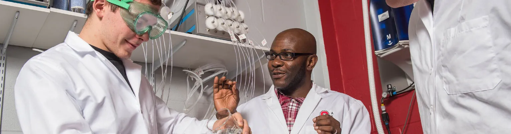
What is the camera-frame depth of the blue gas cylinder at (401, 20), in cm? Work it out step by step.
Opposite edges: (402, 6), (408, 40)
True size across the line of sight ≈ 17.8 cm
Size in pixels = sqrt((408 - 402)^2 + (40 - 6)^2) = 35 px
Focal length ≈ 400 px
Depth = focal length * true size / size in pixels = 400 * 17.8 / 35 = 203.4 cm
